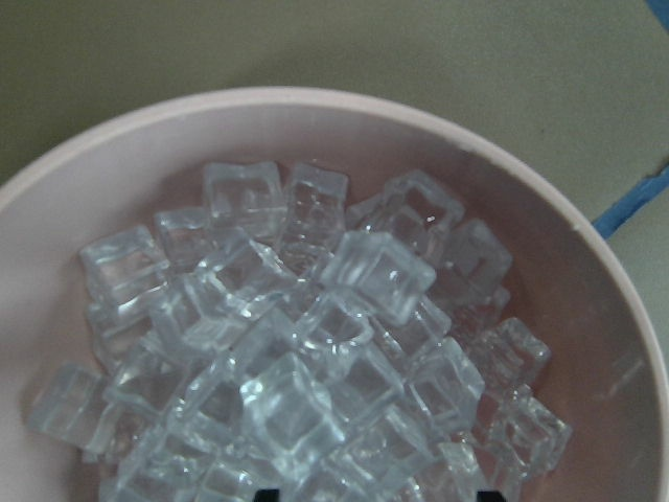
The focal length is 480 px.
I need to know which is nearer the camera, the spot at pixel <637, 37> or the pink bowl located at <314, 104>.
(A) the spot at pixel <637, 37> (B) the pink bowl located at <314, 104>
(B) the pink bowl located at <314, 104>
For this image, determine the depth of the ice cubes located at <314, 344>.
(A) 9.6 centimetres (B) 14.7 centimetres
(B) 14.7 centimetres
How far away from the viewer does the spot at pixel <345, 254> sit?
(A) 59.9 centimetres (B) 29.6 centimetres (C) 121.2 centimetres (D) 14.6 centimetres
(D) 14.6 centimetres
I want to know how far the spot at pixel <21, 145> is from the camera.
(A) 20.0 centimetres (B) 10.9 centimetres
(A) 20.0 centimetres
